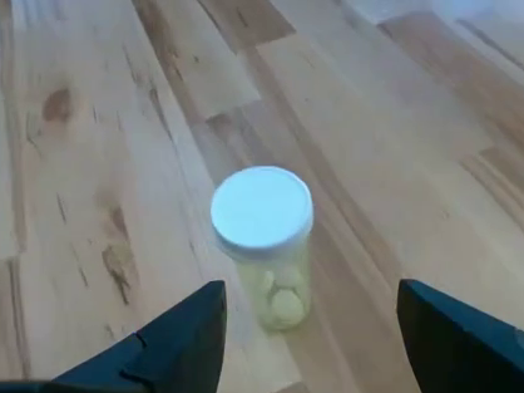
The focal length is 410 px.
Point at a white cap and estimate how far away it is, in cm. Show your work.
Location: (262, 206)
Endpoints: (211, 213), (312, 213)
Size in the image = 312 - 211 = 101 px
Real size ≈ 2.6 cm
Depth = focal length * real size / size in the image = 410 * 2.6 / 101 = 10.6 cm
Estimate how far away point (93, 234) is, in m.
0.183
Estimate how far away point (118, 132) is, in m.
0.220
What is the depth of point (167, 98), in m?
0.232
